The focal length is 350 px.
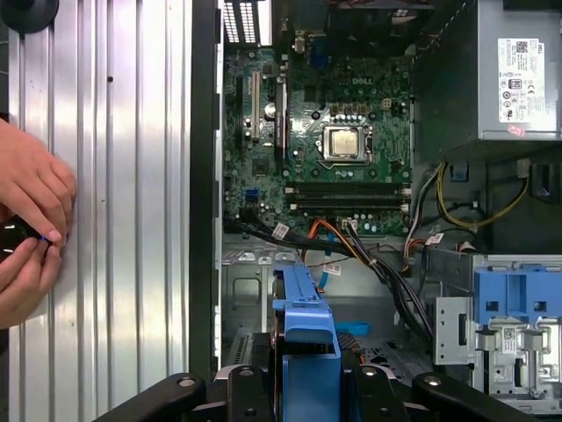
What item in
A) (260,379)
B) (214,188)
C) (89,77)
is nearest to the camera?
(260,379)

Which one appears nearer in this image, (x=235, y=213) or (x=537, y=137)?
(x=537, y=137)

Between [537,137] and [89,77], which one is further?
[89,77]

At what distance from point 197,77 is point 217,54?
0.028 m

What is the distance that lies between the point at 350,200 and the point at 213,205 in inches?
8.28

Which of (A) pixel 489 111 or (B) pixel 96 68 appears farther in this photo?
(B) pixel 96 68

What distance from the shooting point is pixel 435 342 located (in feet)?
1.024

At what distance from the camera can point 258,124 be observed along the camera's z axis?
0.444 meters

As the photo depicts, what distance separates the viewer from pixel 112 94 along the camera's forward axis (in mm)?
475

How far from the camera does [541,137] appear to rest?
0.315 meters

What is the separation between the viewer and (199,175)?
0.973 feet

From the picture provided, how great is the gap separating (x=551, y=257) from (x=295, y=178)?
0.920 feet

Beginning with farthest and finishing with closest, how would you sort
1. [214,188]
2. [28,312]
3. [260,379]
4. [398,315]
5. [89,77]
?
[89,77], [28,312], [398,315], [214,188], [260,379]

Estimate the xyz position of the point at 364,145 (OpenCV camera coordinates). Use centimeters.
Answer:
(11.1, -9.2, 45.3)

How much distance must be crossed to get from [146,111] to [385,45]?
31.7 cm

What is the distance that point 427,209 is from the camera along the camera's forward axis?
0.465 meters

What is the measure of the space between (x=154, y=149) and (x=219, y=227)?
23.2 centimetres

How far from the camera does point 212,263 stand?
11.73 inches

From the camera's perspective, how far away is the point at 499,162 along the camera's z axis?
0.435 meters

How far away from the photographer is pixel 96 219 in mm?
471

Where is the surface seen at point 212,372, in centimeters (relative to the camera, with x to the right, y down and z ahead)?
(-5.7, 13.5, 29.9)

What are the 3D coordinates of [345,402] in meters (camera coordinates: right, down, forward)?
(0.024, 0.066, 0.123)

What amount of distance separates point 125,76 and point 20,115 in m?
0.153
